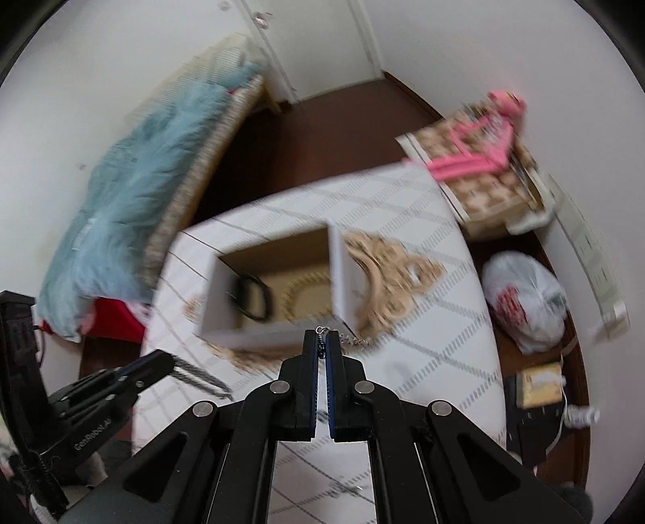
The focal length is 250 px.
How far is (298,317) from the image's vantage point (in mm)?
302

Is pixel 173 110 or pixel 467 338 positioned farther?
pixel 173 110

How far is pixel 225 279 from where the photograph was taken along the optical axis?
330 millimetres

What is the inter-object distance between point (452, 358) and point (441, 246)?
13.9 centimetres

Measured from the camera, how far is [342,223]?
0.358 meters

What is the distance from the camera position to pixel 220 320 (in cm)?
30.4

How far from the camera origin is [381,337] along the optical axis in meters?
0.257

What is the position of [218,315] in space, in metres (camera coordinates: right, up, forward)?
(-0.133, -0.054, 0.302)

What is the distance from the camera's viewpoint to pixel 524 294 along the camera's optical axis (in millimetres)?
424

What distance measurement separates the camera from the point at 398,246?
1.006 feet

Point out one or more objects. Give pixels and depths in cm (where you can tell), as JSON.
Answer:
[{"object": "white plastic bag", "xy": [524, 298], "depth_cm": 41.8}, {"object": "thin silver chain", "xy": [355, 339]}]

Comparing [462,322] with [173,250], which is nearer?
[462,322]

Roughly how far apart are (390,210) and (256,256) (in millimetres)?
200

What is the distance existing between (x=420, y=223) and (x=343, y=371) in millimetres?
276

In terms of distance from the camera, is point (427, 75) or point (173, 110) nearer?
point (427, 75)

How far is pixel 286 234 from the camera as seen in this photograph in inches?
11.47

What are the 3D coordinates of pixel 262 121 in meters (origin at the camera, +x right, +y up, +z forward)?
(-0.532, 1.401, 1.930)

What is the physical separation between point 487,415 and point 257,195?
4.338 feet
